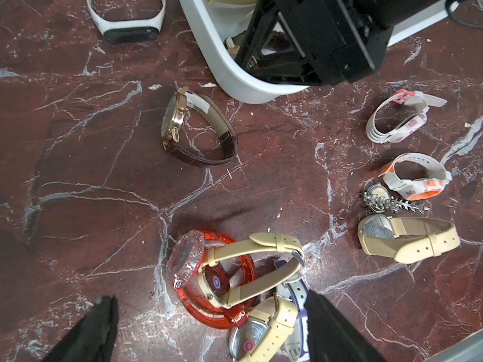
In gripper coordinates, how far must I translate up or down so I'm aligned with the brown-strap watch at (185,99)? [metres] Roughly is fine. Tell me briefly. Move the gripper 0.04 metres up.
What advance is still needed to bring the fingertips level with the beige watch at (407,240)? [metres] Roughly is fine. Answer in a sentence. The forward distance from the fingertips along the tool axis to the beige watch at (407,240) is 0.09 metres.
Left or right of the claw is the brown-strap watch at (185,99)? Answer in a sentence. To bring the tool in line with the brown-strap watch at (185,99), nudge it left.
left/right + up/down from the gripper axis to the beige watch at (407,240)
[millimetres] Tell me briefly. Move the gripper 158 millimetres right and 59 millimetres down.
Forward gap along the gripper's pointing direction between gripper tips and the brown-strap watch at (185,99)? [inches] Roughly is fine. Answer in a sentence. The brown-strap watch at (185,99) lies ahead of the gripper tips, along the gripper axis, by 5 inches.
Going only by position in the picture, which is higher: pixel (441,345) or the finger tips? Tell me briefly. The finger tips are higher in the picture.
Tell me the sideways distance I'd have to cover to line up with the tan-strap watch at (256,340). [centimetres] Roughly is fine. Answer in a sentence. Lining my fingers up with the tan-strap watch at (256,340) takes a sideways move of 4 centimetres right.
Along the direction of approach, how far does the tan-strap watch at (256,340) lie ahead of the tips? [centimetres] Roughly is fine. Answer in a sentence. Ignoring sideways offset, the tan-strap watch at (256,340) is ahead of the fingertips along the gripper's axis by 6 centimetres.
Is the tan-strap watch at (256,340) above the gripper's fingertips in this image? No.
